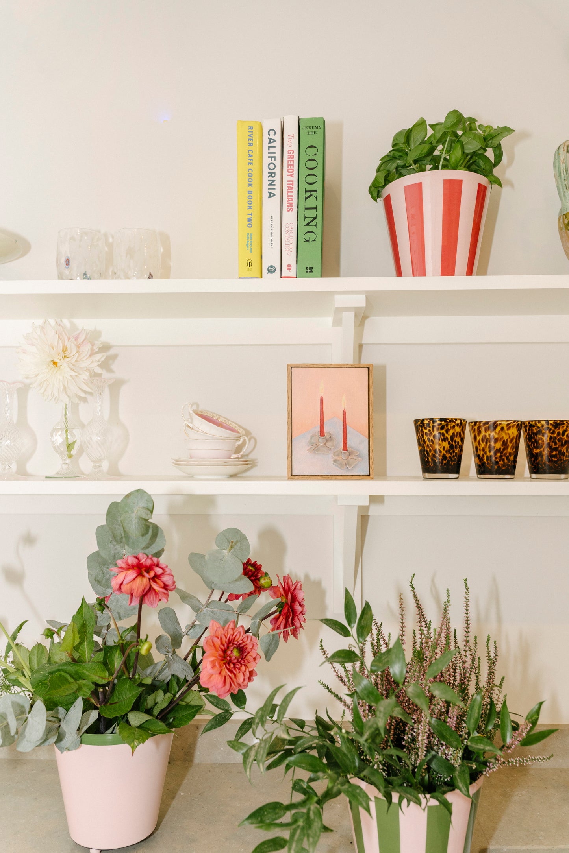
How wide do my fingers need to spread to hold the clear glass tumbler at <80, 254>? Side to side, the width of the clear glass tumbler at <80, 254> is about 9 cm.
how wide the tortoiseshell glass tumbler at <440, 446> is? A grasp on the tortoiseshell glass tumbler at <440, 446> requires a jaw opening of about 9 cm.
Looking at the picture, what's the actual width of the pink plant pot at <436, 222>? In reality, the pink plant pot at <436, 222> is 17 cm wide.
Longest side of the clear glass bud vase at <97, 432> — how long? Based on the photo, the length of the clear glass bud vase at <97, 432> is estimated at 17 cm.
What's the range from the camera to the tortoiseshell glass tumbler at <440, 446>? The camera is separated from the tortoiseshell glass tumbler at <440, 446> by 120 cm.
